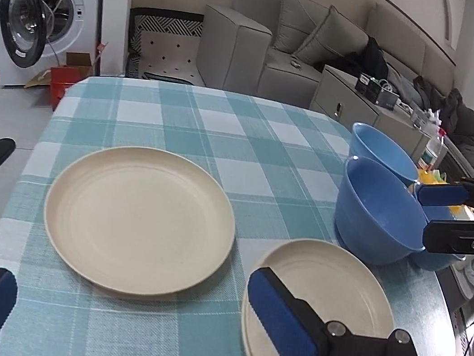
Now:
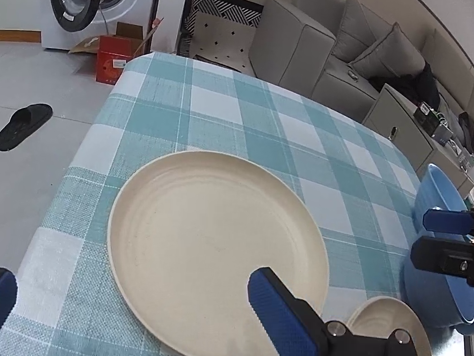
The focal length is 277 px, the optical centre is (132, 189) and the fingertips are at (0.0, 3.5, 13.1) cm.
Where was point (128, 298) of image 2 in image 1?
[65, 257]
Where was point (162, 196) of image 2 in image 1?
[88, 185]
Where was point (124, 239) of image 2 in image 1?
[59, 218]
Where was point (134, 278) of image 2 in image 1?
[69, 243]
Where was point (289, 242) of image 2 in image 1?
[199, 206]
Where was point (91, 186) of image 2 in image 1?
[37, 186]
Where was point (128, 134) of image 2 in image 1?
[64, 146]
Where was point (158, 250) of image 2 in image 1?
[87, 222]
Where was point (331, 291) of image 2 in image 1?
[249, 241]
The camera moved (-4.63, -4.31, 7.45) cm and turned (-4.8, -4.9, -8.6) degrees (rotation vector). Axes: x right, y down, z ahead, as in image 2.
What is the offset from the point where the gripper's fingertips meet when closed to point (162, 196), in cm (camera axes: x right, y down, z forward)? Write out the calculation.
Same point in image 1: (88, 185)
Lens distortion: small
Without the rotation = (88, 185) rotated by (4.8, 4.9, 8.6) degrees = (115, 157)
Shift in x = 115 - 162 = -47 px
Pixels from centre = 115 - 132 = -17 px
Depth = (focal length * move right - pixels from centre * move ahead) / shift = (277 * (-4.63) - (-17) * 7.45) / (-47) = (-1282.51 - (-126.65)) / (-47) = -1155.86 / (-47) = 24.6 cm
Right of the camera = (x - centre x) * depth / focal length = (162 - 132) * 24.6 / 277 = 2.7 cm
Down from the camera = (y - centre y) * depth / focal length = (196 - 189) * 24.6 / 277 = 0.6 cm
Offset = (right, down, depth) - fingertips = (2.7, 0.6, 24.6) - (0.0, 3.5, 13.1) = (2.7, -2.9, 11.5) cm
Between the fingers? no
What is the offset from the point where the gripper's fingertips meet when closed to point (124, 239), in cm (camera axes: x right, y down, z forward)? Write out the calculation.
Same point in image 1: (59, 218)
Lens distortion: small
Without the rotation = (59, 218) rotated by (4.8, 4.9, 8.6) degrees = (82, 185)
Shift in y = 185 - 239 = -54 px
Pixels from centre = 185 - 189 = -4 px
Depth = (focal length * move down - pixels from centre * move ahead) / shift = (277 * (-4.31) - (-4) * 7.45) / (-54) = (-1193.87 - (-29.8)) / (-54) = -1164.07 / (-54) = 21.6 cm
Right of the camera = (x - centre x) * depth / focal length = (124 - 132) * 21.6 / 277 = -0.6 cm
Down from the camera = (y - centre y) * depth / focal length = (239 - 189) * 21.6 / 277 = 3.9 cm
Offset = (right, down, depth) - fingertips = (-0.6, 3.9, 21.6) - (0.0, 3.5, 13.1) = (-0.6, 0.4, 8.5) cm
Between the fingers? no
